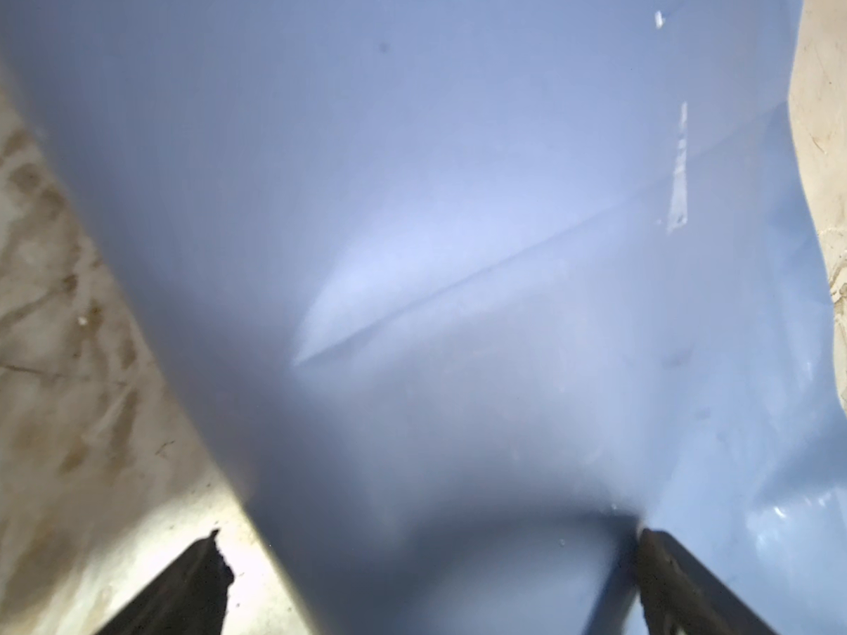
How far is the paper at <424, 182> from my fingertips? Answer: 0.073 meters
